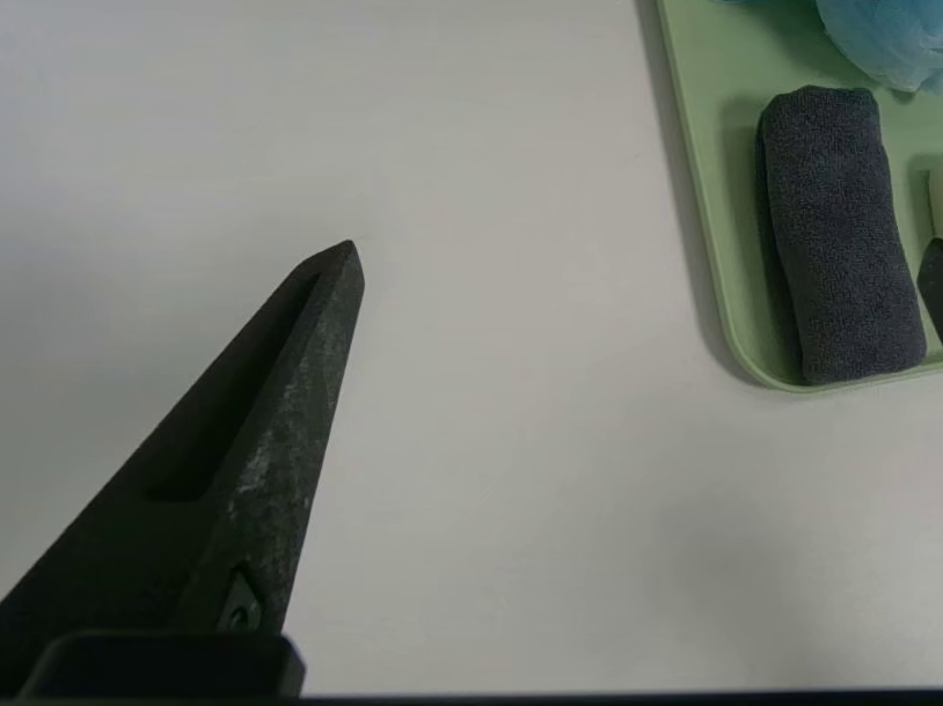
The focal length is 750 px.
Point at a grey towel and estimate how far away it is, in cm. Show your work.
Pixel: (831, 201)
Edges: (807, 87), (868, 376)
Span in the image = sqrt((868 - 807)^2 + (376 - 87)^2) = 295 px
Actual span: about 12.6 cm
Distance = focal length * actual span / span in the image = 750 * 12.6 / 295 = 32.0 cm
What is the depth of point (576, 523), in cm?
30.6
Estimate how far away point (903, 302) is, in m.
0.306
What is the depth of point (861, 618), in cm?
32.5
